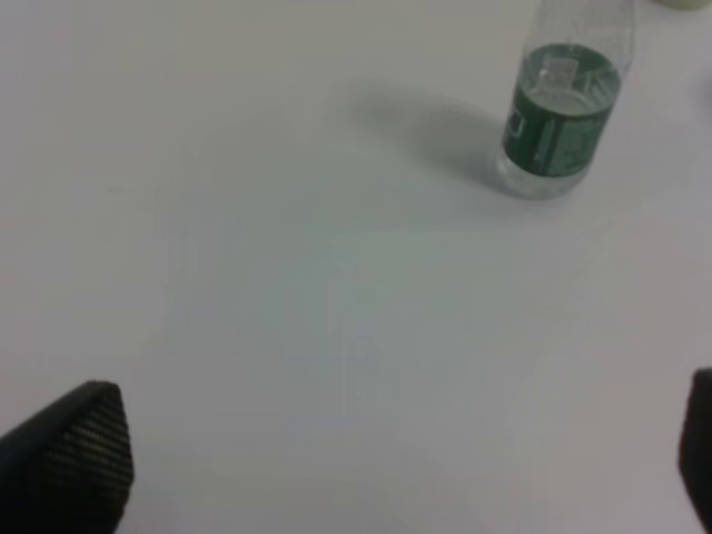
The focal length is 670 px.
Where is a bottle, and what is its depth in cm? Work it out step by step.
Pixel: (576, 58)
Endpoints: (516, 83), (612, 107)
Apparent size = √((612 − 516)² + (107 − 83)²) = 99 px
Actual size ≈ 5.6 cm
Depth = focal length × actual size ÷ apparent size = 670 × 5.6 ÷ 99 = 37.9 cm
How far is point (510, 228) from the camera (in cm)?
40.2
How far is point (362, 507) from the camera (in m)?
0.305
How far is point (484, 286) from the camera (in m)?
0.378
